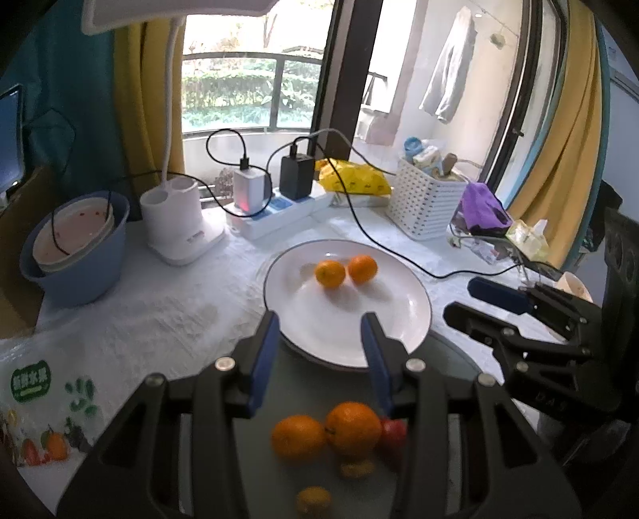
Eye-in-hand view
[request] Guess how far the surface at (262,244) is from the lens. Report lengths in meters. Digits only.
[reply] 0.329
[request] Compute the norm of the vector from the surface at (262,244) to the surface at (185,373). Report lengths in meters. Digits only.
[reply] 0.198
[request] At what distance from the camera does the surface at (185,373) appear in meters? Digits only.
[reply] 0.177
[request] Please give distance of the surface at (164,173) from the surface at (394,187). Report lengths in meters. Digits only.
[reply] 0.363
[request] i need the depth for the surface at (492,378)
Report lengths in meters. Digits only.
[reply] 0.060
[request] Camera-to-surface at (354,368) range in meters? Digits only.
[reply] 0.177
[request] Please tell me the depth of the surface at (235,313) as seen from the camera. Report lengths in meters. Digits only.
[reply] 0.238
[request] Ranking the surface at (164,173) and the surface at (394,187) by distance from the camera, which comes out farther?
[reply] surface at (394,187)
